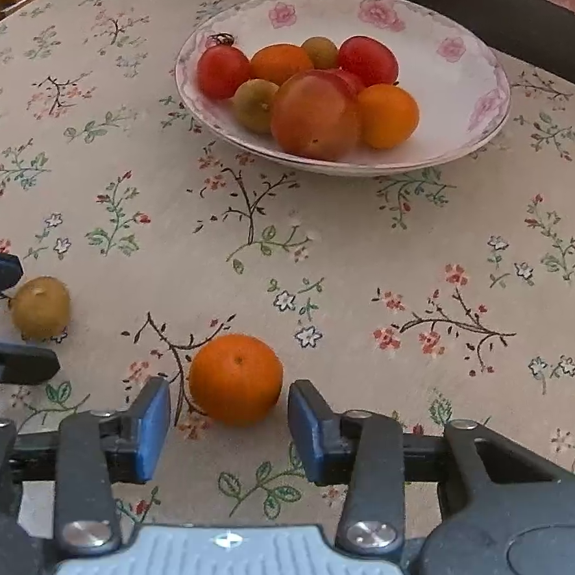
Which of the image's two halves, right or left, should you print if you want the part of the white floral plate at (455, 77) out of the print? Left
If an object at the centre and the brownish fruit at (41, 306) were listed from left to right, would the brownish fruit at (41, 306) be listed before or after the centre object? Before
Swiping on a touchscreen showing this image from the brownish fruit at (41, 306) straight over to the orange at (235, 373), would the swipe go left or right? Right
